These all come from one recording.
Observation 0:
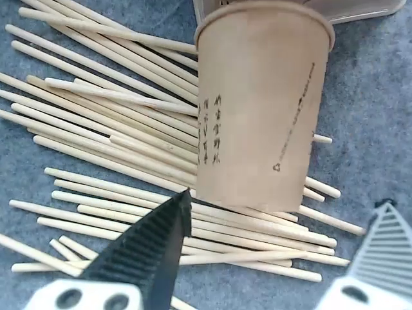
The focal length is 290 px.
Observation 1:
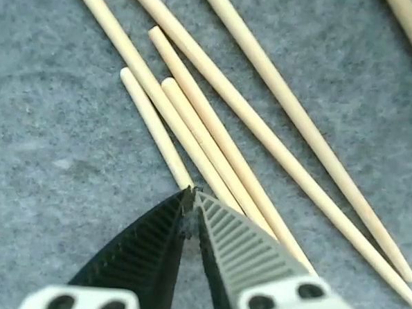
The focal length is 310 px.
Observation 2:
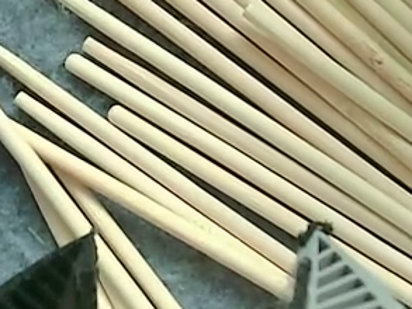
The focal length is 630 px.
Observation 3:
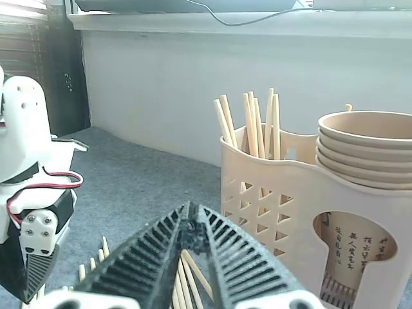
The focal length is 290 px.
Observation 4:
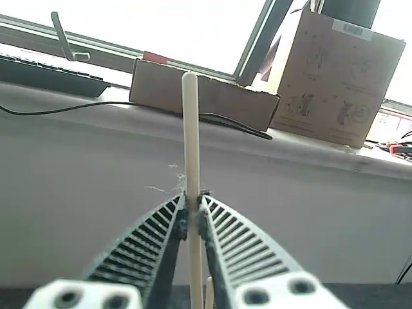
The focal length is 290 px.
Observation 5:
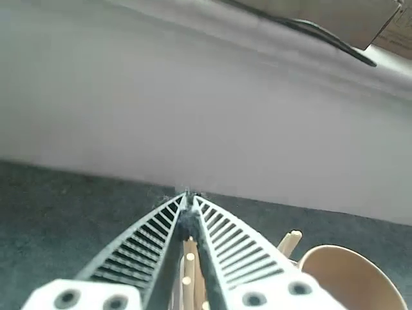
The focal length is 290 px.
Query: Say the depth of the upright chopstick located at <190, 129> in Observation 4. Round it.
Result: ~13 cm
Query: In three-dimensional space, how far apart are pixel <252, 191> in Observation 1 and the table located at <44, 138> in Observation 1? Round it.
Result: ~8 cm
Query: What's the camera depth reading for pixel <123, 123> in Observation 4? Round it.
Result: ~35 cm
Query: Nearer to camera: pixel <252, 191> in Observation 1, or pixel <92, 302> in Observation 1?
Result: Pixel <92, 302> in Observation 1
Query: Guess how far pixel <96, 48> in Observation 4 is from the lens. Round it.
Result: ~64 cm
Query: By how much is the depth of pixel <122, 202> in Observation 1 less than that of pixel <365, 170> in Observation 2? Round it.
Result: 6 cm
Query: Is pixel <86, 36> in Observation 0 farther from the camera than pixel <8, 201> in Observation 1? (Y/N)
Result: Y
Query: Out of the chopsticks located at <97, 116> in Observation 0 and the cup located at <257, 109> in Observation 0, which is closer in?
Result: The cup
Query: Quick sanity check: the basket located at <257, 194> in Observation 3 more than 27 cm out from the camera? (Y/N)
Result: N
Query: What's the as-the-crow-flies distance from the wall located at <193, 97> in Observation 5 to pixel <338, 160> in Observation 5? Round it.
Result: ~25 cm
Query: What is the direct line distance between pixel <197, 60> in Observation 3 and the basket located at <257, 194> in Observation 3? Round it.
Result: ~39 cm
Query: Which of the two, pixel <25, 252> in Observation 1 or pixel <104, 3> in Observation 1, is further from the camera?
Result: Pixel <25, 252> in Observation 1
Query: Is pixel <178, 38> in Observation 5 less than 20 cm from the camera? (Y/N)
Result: N
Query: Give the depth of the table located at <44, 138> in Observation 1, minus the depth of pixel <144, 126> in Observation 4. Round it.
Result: -24 cm
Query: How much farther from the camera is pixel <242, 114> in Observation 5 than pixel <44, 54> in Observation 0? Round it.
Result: 19 cm
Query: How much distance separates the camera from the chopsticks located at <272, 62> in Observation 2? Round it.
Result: ~19 cm
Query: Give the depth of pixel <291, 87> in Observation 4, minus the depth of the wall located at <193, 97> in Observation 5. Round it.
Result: 10 cm
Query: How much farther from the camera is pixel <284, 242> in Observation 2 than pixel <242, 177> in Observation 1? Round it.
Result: 6 cm
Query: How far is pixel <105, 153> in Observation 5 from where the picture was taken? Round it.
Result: ~41 cm
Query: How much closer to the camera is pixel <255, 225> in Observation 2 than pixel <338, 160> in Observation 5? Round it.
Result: 27 cm
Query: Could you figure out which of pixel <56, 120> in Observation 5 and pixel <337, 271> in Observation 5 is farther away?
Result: Pixel <56, 120> in Observation 5
